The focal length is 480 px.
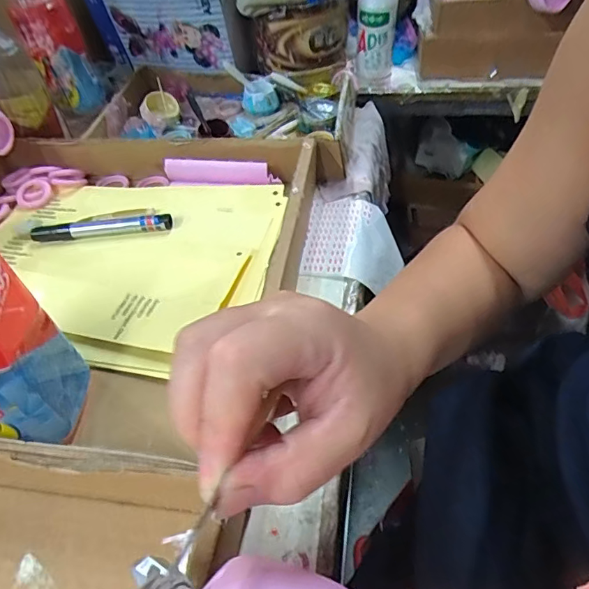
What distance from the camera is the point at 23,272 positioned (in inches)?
17.10

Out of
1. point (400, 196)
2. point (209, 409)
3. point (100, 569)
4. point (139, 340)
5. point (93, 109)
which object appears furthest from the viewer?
point (400, 196)

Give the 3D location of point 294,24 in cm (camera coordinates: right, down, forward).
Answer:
(-0.1, -33.6, 58.3)

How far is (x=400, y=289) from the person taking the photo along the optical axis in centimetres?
29.1

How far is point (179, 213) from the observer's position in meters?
0.48

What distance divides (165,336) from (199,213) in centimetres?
15.9

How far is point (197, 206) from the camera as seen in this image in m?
0.48

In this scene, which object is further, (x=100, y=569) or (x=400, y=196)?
(x=400, y=196)

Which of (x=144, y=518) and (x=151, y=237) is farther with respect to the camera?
(x=151, y=237)

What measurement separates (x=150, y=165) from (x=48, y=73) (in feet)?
0.49

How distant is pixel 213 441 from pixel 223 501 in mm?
18

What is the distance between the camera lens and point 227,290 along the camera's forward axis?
0.40 m

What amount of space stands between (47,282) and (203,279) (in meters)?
0.14

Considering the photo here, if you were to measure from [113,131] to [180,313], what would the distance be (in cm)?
31.8

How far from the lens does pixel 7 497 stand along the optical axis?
0.31 meters

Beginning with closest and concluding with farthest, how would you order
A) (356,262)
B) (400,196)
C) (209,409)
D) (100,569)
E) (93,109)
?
(209,409), (100,569), (356,262), (93,109), (400,196)

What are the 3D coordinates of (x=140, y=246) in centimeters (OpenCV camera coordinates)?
(-14.9, -4.7, 46.1)

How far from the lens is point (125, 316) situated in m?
0.39

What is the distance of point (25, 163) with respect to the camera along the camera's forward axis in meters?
0.54

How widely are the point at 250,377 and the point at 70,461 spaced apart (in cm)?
17.8

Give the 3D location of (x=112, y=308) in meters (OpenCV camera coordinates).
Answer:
(-0.150, 0.011, 0.394)

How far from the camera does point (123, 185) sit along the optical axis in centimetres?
53.5

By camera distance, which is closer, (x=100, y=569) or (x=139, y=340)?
(x=100, y=569)
